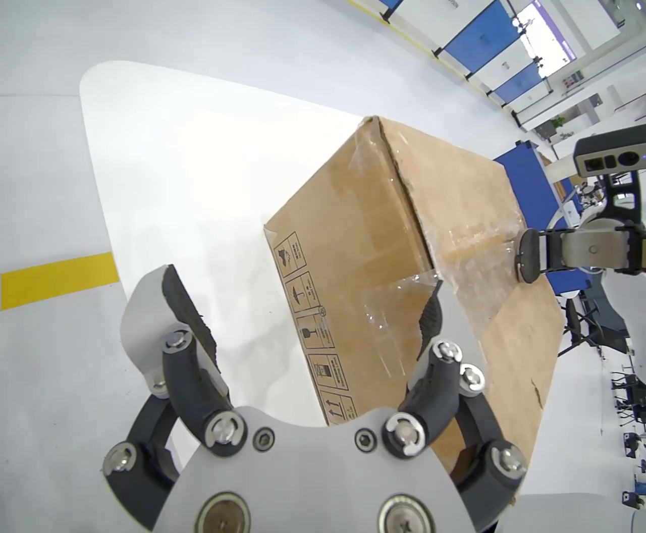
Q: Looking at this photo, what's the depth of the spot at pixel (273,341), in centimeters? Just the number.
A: 23.5
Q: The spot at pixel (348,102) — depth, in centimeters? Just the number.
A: 172.9
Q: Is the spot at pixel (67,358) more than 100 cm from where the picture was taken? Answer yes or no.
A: No
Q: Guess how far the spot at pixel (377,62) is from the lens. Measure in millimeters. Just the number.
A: 2212
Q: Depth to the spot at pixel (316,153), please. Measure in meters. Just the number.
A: 0.353
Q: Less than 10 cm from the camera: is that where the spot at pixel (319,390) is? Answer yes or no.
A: No
